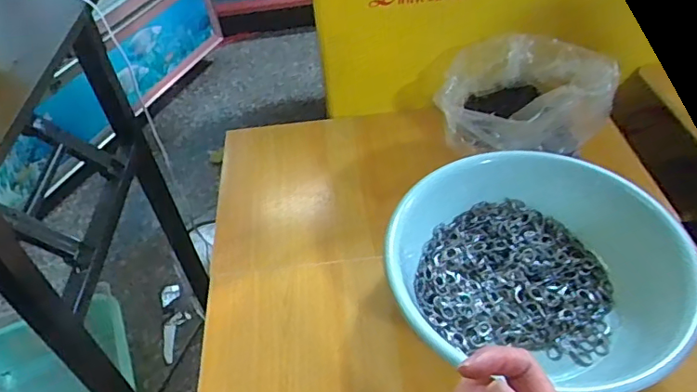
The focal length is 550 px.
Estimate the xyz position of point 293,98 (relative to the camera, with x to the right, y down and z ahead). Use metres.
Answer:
(-0.185, -0.325, 1.829)

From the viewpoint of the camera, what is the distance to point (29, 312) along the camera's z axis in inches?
22.83

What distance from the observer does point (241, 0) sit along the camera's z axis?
2.252 m

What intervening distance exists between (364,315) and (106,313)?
63.4cm

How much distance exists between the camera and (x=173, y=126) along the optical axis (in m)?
1.766

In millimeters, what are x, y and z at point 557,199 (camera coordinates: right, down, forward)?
(271, 4, 711)

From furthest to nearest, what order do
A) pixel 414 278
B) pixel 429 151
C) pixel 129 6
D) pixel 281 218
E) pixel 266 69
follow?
pixel 266 69, pixel 129 6, pixel 429 151, pixel 281 218, pixel 414 278

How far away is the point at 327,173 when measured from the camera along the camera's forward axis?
0.812 metres

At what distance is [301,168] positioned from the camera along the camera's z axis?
822 mm

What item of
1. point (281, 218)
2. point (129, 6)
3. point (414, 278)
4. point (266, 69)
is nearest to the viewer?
point (414, 278)

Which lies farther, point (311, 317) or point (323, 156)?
point (323, 156)

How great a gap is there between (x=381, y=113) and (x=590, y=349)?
456mm

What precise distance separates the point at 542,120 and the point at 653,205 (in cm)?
21.5

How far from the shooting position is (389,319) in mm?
608

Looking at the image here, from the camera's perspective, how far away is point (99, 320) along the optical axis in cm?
100.0

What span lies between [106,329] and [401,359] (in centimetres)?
65.8

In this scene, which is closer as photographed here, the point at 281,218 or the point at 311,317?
the point at 311,317

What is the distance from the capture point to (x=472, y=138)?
779 mm

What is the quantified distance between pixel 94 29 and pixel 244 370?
496 millimetres

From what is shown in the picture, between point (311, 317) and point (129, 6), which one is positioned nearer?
point (311, 317)

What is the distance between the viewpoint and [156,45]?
1.720 meters

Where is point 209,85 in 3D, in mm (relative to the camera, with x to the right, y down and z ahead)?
(-498, -394, 1958)

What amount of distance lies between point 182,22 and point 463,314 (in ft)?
5.087
